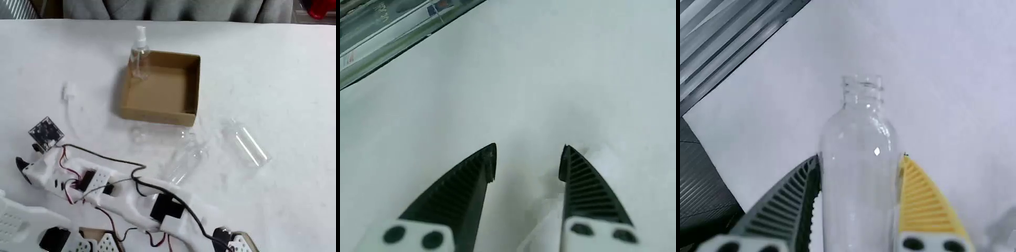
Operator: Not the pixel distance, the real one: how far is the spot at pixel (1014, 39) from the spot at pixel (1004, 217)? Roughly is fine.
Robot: The spot at pixel (1014, 39) and the spot at pixel (1004, 217) are 21 cm apart.
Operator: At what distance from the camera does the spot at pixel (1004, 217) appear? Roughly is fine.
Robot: Looking through the camera, the spot at pixel (1004, 217) is about 25 cm away.
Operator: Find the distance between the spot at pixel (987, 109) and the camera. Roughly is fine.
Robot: The depth of the spot at pixel (987, 109) is 28 cm.
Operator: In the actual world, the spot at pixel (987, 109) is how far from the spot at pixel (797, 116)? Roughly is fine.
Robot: The distance of the spot at pixel (987, 109) from the spot at pixel (797, 116) is about 23 cm.
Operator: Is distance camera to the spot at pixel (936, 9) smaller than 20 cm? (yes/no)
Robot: no
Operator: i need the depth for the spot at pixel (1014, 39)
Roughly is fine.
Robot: Relative to the camera, the spot at pixel (1014, 39) sits at a depth of 29 cm.
